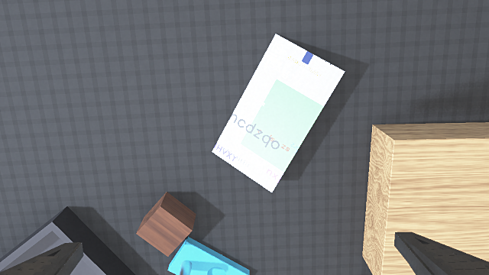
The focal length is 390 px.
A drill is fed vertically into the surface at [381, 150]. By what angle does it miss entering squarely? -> About 90°.
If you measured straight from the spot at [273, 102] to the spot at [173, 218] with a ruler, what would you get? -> About 11.4 cm.
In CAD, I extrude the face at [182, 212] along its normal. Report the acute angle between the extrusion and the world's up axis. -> About 90°.
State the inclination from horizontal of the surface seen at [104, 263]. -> About 90°.
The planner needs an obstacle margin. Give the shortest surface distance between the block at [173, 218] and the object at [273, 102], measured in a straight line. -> About 5.0 cm.
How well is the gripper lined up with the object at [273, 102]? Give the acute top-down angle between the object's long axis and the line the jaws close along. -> About 60°.
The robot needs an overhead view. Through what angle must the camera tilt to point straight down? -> About 16°.
